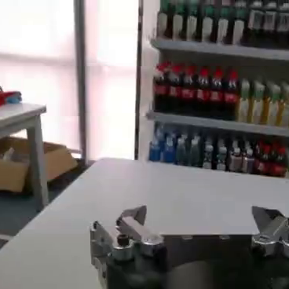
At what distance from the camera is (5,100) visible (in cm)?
111.3

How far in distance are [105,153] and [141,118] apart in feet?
3.06

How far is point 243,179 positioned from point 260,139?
3.196ft

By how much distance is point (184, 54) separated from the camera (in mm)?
1529

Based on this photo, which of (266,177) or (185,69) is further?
(185,69)

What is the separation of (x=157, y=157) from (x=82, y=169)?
106.2cm

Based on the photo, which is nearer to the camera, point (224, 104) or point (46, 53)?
point (224, 104)

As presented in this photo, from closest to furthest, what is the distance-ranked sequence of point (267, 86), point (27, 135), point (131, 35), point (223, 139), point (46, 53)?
point (27, 135) → point (267, 86) → point (223, 139) → point (131, 35) → point (46, 53)

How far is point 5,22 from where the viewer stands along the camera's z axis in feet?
7.02

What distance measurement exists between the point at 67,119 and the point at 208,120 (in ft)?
4.49

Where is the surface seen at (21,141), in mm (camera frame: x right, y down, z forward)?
(-1010, -28, 2346)

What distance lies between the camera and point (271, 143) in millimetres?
1315

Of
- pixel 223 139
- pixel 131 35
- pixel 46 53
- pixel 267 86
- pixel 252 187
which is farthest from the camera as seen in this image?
pixel 46 53

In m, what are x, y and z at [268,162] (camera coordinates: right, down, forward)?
(0.639, 0.095, 1.260)

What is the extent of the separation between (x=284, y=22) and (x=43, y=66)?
1769mm

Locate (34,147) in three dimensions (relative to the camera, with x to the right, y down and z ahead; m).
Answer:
(-0.434, 0.012, 1.117)

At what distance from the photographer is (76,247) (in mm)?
343

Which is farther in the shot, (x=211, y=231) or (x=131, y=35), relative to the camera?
(x=131, y=35)

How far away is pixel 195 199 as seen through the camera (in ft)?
1.48

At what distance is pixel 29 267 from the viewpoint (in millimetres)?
312

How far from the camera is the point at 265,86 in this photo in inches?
48.45

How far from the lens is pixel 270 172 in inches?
50.10

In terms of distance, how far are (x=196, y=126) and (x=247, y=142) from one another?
31.8 cm
